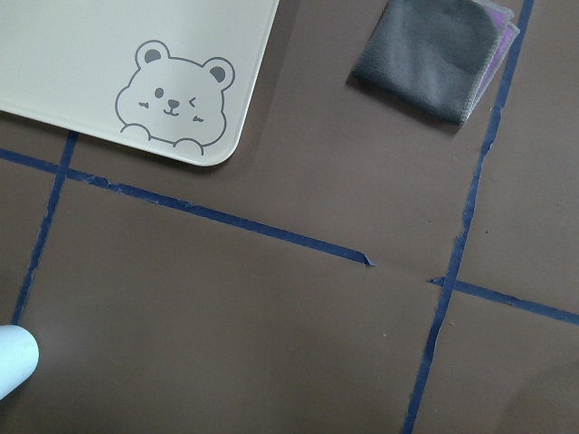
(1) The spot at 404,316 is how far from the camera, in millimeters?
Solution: 403 mm.
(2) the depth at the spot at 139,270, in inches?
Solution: 16.2 in.
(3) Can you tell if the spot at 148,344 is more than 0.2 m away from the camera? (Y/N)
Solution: Y.
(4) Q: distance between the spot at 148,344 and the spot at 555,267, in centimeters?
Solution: 40.0 cm.
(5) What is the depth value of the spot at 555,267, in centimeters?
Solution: 40.1 cm.
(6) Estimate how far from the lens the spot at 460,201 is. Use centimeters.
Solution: 40.6 cm.
